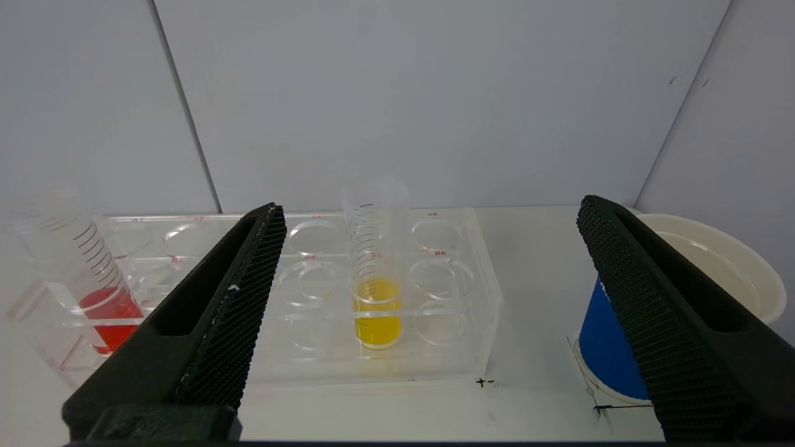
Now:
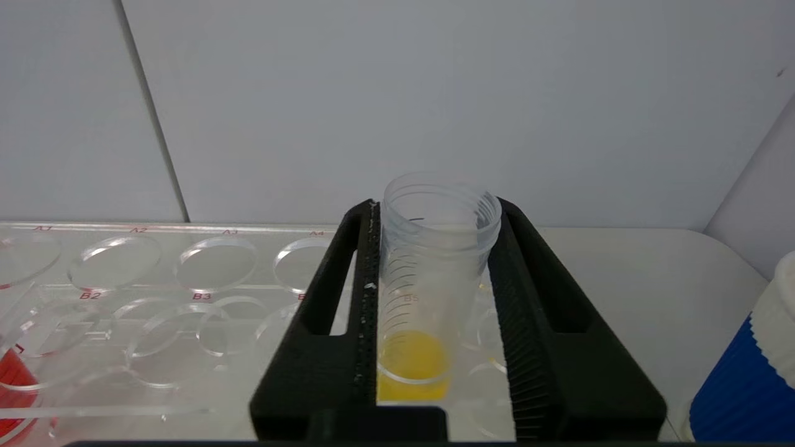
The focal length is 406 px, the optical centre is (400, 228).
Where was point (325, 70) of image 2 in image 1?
[320, 96]
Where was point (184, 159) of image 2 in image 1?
[217, 165]
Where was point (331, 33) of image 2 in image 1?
[323, 69]
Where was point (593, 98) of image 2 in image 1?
[527, 106]
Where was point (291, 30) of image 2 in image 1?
[293, 68]
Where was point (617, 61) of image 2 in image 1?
[542, 78]
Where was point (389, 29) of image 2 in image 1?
[365, 64]
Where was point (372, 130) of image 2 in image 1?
[359, 137]
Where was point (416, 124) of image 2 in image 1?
[392, 132]
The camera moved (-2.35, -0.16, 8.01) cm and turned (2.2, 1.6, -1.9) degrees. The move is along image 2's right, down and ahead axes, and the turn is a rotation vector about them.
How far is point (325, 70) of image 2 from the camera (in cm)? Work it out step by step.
Match in image 1: (320, 96)
Lens distortion: small
With the camera's turn undone = (320, 96) rotated by (-2.2, -1.6, 1.9) degrees = (313, 110)
Disparity in y = 110 - 70 = 40 px
Pixels from centre = 110 - 228 = -118 px
Depth = (focal length * move down - pixels from centre * move ahead) / disparity = (406 * (-0.16) - (-118) * 8.01) / 40 = (-64.96 - (-945.18)) / 40 = 880.22 / 40 = 22.0 cm
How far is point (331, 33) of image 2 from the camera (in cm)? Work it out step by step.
Match in image 1: (323, 69)
Lens distortion: small
With the camera's turn undone = (323, 69) rotated by (-2.2, -1.6, 1.9) degrees = (317, 83)
Disparity in y = 83 - 33 = 50 px
Pixels from centre = 83 - 228 = -145 px
Depth = (focal length * move down - pixels from centre * move ahead) / disparity = (406 * (-0.16) - (-145) * 8.01) / 50 = (-64.96 - (-1161.45)) / 50 = 1096.49 / 50 = 21.9 cm
